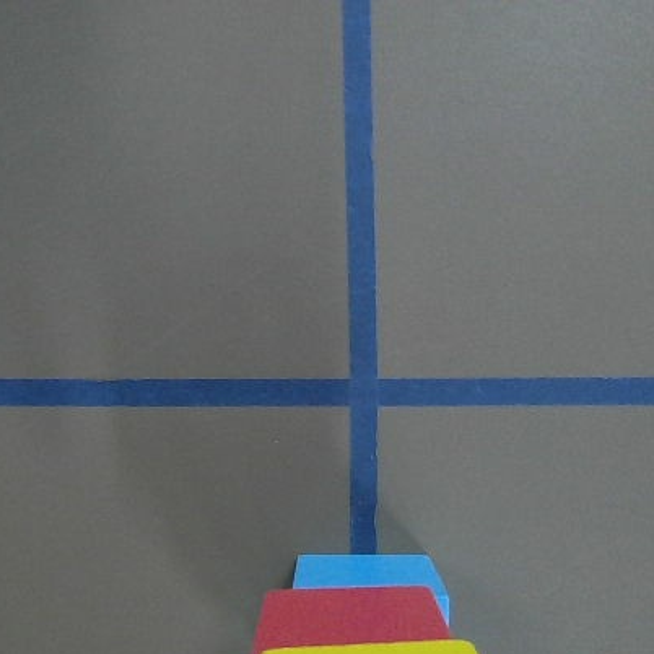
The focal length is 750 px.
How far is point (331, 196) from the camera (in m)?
0.270
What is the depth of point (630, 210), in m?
0.268
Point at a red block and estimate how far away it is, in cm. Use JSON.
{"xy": [396, 614], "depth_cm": 20.3}
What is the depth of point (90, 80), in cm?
26.9
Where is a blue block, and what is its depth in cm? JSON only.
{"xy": [321, 570], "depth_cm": 26.4}
